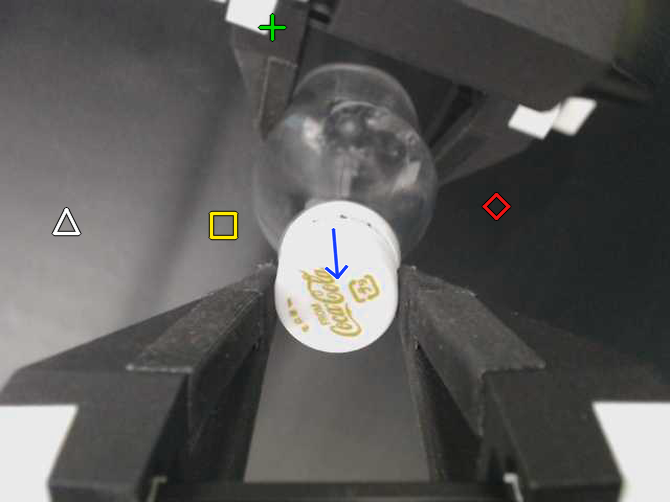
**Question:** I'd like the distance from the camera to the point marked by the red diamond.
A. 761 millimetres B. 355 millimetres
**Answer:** B. 355 millimetres

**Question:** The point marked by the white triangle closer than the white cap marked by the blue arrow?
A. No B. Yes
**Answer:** A. No

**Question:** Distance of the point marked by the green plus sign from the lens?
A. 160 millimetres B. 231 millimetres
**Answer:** B. 231 millimetres

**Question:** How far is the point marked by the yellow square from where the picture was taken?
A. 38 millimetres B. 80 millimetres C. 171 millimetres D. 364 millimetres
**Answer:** D. 364 millimetres

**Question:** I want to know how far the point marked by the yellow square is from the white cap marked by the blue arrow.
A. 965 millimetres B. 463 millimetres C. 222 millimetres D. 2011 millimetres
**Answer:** C. 222 millimetres

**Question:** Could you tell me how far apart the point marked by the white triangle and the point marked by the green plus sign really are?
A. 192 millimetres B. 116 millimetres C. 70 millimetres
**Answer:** A. 192 millimetres

